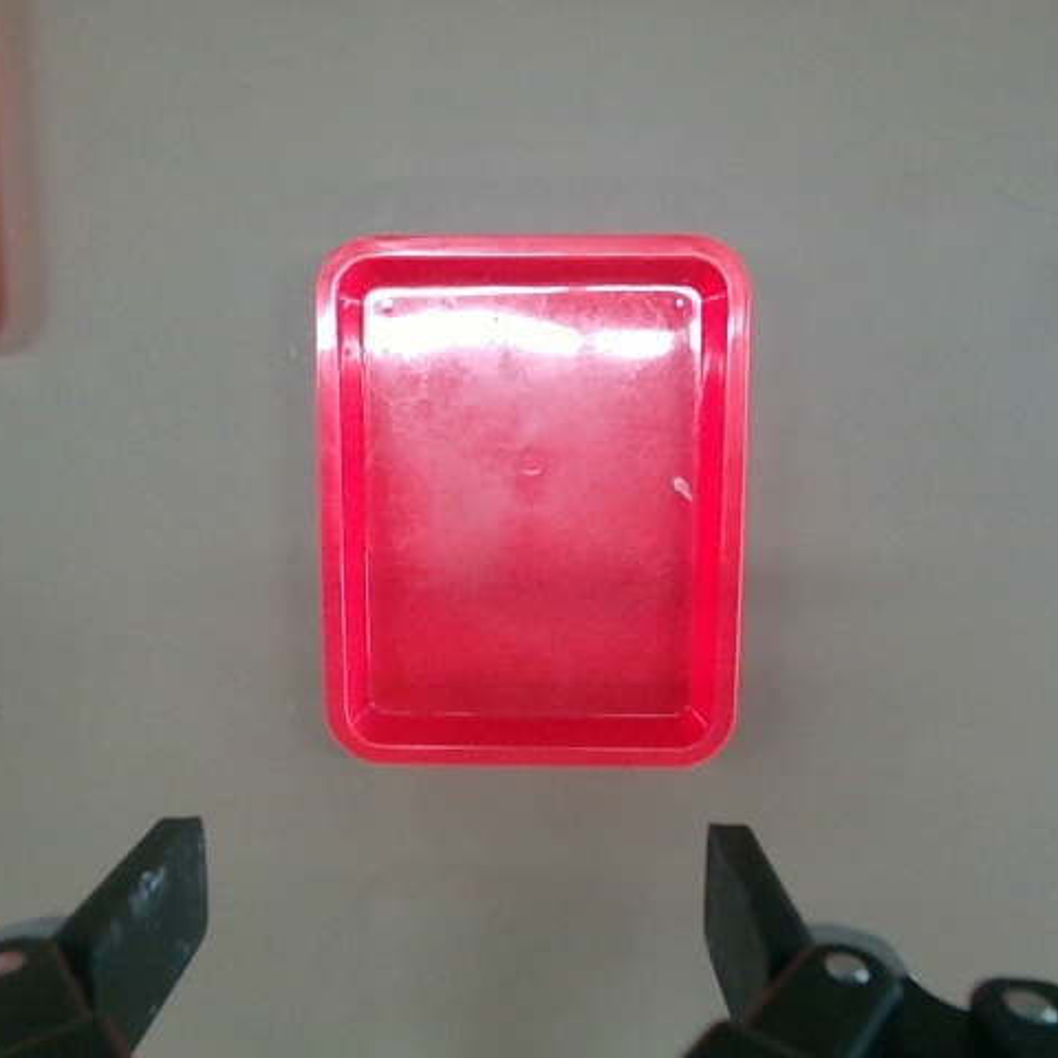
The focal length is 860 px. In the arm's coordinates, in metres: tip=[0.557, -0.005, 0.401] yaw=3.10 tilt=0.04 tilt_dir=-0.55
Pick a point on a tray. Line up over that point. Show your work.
Tray: at (538, 395)
Where the gripper would land: (521, 563)
Gap right in the picture ≈ 0.012 m
Gap up in the picture ≈ 0.110 m
Picture right, in the arm's axes = (cos(yaw), sin(yaw)) = (cos(3.10), sin(3.10)) = (-0.999, 0.042)
Picture up, in the arm's axes = (-sin(yaw), cos(yaw)) = (-0.042, -0.999)
Move = gap right * picture right + gap up * picture up = 0.012 * (-0.999, 0.042) + 0.110 * (-0.042, -0.999) = (-0.017, -0.109) m
Goal = tip + move = (0.557, -0.005) + (-0.017, -0.109) = (0.540, -0.114) m
Distance to move = sqrt((-0.017)^2 + (-0.109)^2) = 0.110 m
Lined up to begin with (within 0.02 m)? 0.110 >= 0.02, so no
